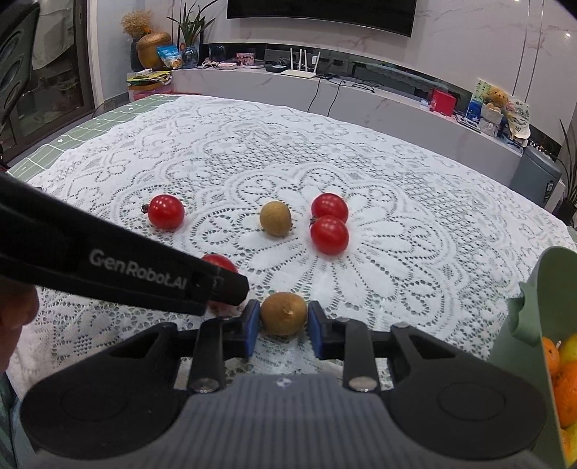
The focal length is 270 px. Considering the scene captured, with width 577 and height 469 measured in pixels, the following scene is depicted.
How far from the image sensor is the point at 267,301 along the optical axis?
152 mm

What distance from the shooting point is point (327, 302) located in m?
0.178

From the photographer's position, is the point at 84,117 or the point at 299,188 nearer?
the point at 299,188

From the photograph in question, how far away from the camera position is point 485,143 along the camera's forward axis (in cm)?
106.7

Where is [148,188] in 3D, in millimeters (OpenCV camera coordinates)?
(-145, -59, 259)

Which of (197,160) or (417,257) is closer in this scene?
(417,257)

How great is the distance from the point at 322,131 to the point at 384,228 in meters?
0.239

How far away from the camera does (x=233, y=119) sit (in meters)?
0.424

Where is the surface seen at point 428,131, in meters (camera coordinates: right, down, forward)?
(0.766, -0.592, 1.203)

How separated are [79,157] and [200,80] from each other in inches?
64.84

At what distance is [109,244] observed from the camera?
0.180 ft

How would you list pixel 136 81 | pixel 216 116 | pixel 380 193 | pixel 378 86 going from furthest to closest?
pixel 136 81 > pixel 378 86 > pixel 216 116 > pixel 380 193

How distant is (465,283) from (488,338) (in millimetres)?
56

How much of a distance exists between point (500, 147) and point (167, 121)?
4.987 ft

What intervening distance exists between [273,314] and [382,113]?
1.440 metres

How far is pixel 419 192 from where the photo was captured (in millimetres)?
298

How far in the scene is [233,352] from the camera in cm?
9.3

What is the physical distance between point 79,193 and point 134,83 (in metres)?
1.990

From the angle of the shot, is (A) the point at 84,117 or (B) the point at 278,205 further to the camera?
(A) the point at 84,117

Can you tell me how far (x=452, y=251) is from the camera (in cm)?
22.6

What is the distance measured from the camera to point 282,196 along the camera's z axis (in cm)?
26.4

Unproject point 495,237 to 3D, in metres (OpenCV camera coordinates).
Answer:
(0.251, -0.006, 0.250)

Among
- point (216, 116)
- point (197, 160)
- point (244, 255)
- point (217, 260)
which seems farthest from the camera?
point (216, 116)
